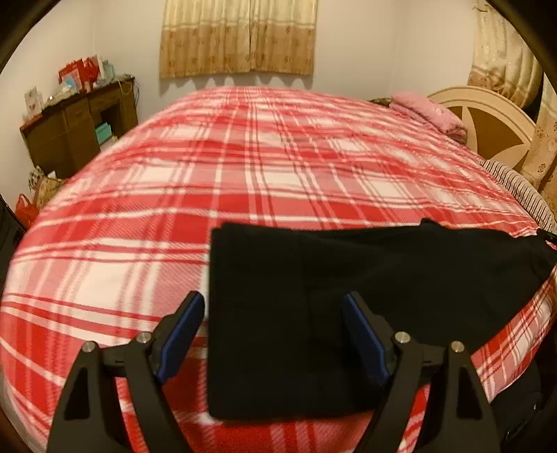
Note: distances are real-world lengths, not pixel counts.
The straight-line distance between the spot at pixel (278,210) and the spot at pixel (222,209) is 56 mm.
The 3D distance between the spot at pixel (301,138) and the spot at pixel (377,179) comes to 177 mm.
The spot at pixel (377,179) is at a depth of 302 mm.
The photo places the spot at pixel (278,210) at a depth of 212 mm.
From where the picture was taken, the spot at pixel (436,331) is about 118 mm away.
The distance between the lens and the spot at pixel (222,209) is 199 mm.
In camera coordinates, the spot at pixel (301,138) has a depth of 392 mm.
